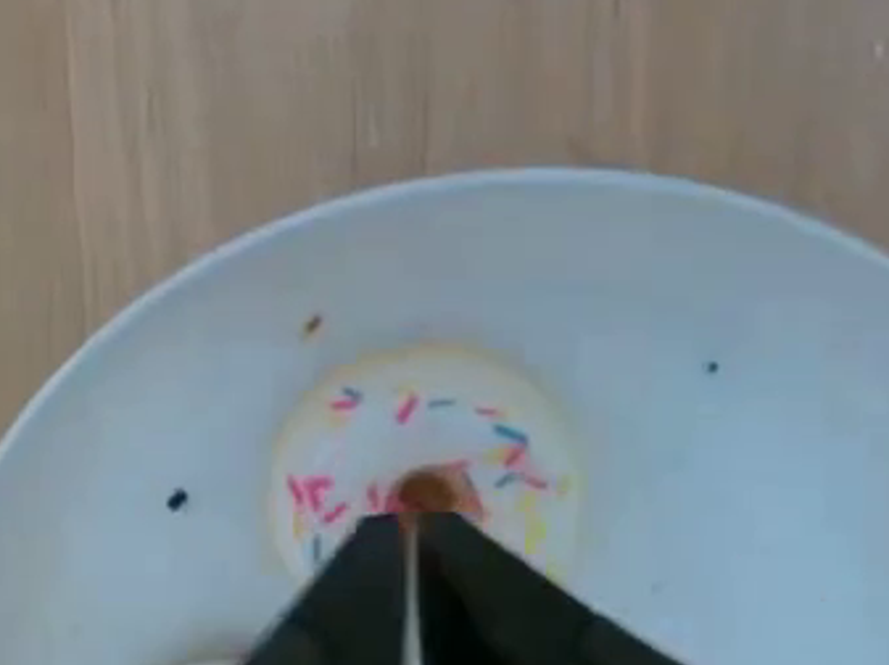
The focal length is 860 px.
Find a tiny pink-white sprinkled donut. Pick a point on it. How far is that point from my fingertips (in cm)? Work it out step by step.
Where the fingertips would meet: pixel (399, 532), depth: about 11.0 cm
Tiny pink-white sprinkled donut: pixel (486, 439), depth: about 13.6 cm
Forward = object depth - fingertip depth = 13.6 - 11.0 = 2.6 cm
Right of the fingertips: about 1.6 cm
Down from the fingertips: about -1.0 cm
Straight-line distance = sqrt(forward^2 + right^2 + down^2) = sqrt(2.6^2 + 1.6^2 + (-1.0)^2) = 3.2 cm
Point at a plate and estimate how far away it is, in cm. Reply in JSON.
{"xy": [842, 481], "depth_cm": 13.6}
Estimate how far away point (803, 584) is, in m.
0.142
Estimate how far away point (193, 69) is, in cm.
13.2
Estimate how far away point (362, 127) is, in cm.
13.3
